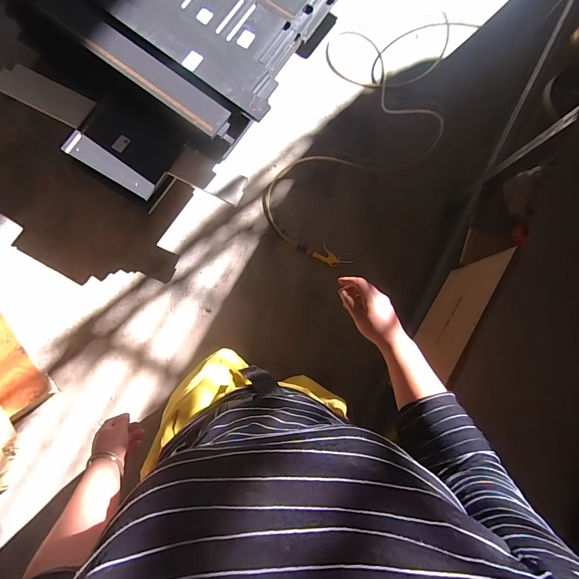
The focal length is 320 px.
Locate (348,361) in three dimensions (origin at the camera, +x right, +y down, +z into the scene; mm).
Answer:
(260, 320, 1436)

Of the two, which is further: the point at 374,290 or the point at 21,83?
the point at 21,83

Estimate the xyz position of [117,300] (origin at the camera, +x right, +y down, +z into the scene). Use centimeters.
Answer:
(-71.2, 4.7, 134.7)

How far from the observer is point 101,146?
1128 millimetres

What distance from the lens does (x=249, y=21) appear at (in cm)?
112.6

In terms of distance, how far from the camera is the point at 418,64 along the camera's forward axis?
1.53 meters

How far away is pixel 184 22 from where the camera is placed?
3.549 feet

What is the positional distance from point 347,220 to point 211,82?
787 millimetres

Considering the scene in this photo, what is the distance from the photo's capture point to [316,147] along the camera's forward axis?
1482mm

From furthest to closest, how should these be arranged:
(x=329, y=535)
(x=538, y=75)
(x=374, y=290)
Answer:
(x=538, y=75), (x=374, y=290), (x=329, y=535)

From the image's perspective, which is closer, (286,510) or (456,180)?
(286,510)

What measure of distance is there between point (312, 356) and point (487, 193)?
95.6 cm

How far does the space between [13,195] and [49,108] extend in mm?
408

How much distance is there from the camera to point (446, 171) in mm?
1408

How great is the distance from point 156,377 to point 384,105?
151.5cm

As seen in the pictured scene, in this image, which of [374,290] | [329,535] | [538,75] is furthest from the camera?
[538,75]

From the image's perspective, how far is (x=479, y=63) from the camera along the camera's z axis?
4.738 ft

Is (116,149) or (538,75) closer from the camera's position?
(116,149)

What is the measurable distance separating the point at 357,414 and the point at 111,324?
109.1 cm

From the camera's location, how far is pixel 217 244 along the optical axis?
141.9 centimetres

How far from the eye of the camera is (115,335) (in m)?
1.33

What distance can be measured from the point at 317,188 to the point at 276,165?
0.21 meters

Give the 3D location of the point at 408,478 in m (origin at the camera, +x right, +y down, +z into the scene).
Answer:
(0.086, 0.136, 0.233)
